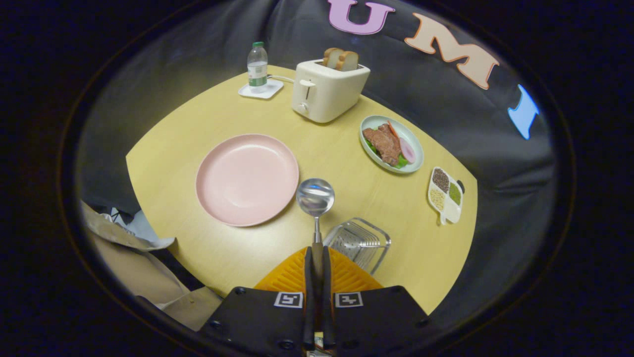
Operator: Guess how far the surface at [335, 269] is from the lens. Round it.
Robot: Maybe 0.10 m.
Operator: Guess how far the round yellow table at [347, 164] is from the lens. Round it.
Robot: Maybe 0.36 m.
Operator: Guess how far the surface at [424, 145] is from the lens. Round it.
Robot: Maybe 0.45 m.
Operator: Guess how far the metal spoon at [316, 197] is from the lens. Round it.
Robot: Maybe 0.19 m.
Operator: Guess how far the small divided dish at [445, 195] is from the lens. Round it.
Robot: Maybe 0.35 m.
